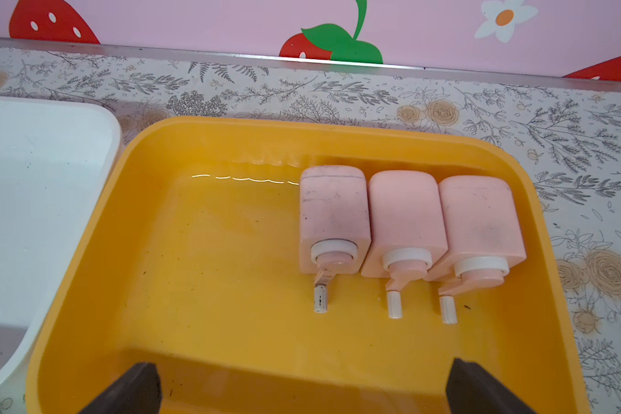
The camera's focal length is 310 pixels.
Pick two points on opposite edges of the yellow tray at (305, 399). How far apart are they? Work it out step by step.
Physical size ~ 35.7 cm
Opposite edges: (54, 301), (565, 303)
Size in the image = sqrt((565 - 54)**2 + (303 - 301)**2) = 511 px
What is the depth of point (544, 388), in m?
0.208
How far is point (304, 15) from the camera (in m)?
0.401
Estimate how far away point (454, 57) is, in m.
0.417
